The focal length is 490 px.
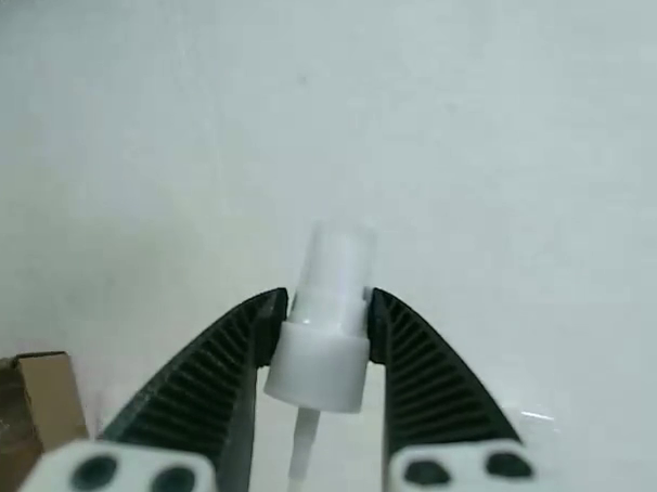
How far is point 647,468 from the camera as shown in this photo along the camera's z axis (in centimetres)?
28.2

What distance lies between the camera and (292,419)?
0.284 metres

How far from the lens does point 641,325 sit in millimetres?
298

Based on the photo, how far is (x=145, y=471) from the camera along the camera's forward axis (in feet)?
0.237

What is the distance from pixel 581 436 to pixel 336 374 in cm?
23.1

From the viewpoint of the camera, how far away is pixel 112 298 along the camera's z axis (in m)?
0.292

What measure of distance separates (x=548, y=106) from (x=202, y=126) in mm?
227

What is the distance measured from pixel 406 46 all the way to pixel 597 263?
188mm

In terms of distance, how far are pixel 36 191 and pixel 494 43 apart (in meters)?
0.310

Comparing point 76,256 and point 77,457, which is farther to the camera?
point 76,256

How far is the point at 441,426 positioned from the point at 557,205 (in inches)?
10.43

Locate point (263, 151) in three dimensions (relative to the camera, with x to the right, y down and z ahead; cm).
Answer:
(-4.1, -6.0, 31.2)

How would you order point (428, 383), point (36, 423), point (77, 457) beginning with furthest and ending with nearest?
point (36, 423)
point (428, 383)
point (77, 457)

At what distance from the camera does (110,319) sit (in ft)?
0.952

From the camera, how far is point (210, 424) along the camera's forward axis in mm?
90

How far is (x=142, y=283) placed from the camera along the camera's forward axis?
11.60 inches

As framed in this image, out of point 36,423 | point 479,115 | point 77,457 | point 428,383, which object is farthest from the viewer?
point 479,115

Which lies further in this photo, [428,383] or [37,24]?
[37,24]

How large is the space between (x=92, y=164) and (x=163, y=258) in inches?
2.94

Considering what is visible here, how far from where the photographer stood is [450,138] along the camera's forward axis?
0.319m

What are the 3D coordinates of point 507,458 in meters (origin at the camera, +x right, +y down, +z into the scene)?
(0.028, 0.034, 0.077)

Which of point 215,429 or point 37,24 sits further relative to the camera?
point 37,24

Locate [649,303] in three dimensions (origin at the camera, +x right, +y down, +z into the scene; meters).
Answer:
(0.200, 0.036, 0.301)
